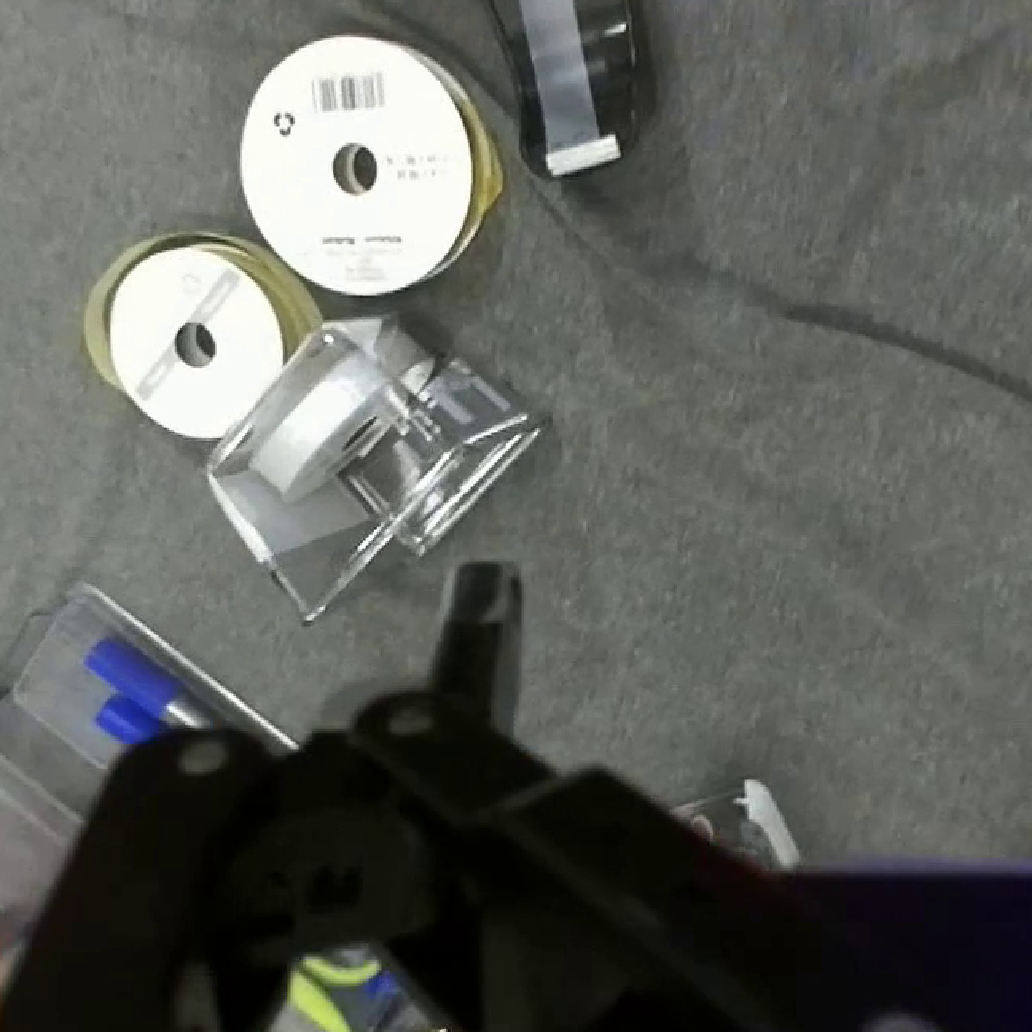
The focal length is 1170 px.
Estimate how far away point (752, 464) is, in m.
0.494
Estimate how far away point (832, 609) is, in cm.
50.4
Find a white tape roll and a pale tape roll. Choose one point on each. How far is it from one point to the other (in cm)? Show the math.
White tape roll: at (196, 343), depth: about 52.1 cm
Pale tape roll: at (373, 171), depth: about 49.0 cm
Offset across the image: about 10.9 cm
Depth offset = 52.1 - 49.0 = 3.1 cm
Distance = sqrt(offset across the image^2 + depth offset^2) = sqrt(10.9^2 + 3.1^2) = 11.3 cm
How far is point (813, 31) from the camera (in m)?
0.444
